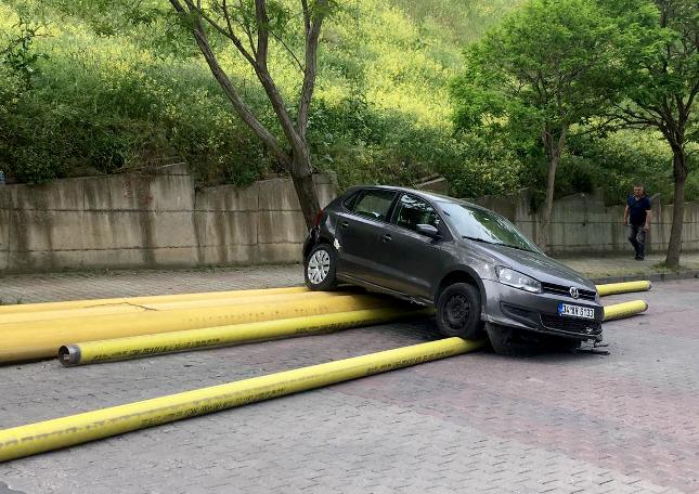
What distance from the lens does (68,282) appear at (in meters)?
10.9

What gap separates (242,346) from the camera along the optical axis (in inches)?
314

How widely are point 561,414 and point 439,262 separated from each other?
3.00 metres

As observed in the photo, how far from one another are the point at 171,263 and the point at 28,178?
279 cm

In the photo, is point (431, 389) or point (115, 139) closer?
point (431, 389)

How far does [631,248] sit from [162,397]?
20201 mm

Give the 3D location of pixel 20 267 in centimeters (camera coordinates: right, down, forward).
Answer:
(-507, 31, 1113)

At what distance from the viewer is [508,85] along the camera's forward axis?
15781 mm

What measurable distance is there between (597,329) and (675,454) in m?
3.38

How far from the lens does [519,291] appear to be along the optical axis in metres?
7.73

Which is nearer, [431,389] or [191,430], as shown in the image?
[191,430]

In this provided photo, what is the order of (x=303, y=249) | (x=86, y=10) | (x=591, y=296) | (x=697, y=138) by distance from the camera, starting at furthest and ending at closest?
(x=697, y=138), (x=86, y=10), (x=303, y=249), (x=591, y=296)

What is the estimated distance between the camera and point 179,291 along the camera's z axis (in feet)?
35.2

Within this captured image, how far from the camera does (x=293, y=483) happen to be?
13.6 ft

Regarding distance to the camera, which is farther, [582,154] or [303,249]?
[582,154]

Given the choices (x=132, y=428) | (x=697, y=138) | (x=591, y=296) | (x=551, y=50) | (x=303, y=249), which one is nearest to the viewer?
(x=132, y=428)

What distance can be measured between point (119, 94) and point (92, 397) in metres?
8.52

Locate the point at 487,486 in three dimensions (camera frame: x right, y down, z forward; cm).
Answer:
(79, 138, 417)

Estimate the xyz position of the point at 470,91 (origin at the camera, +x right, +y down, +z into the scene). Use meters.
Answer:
(2.57, -3.29, 15.31)

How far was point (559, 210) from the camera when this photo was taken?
2019cm

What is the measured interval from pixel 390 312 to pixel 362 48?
760 inches

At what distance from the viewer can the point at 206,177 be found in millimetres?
13641

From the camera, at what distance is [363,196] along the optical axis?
9914 millimetres
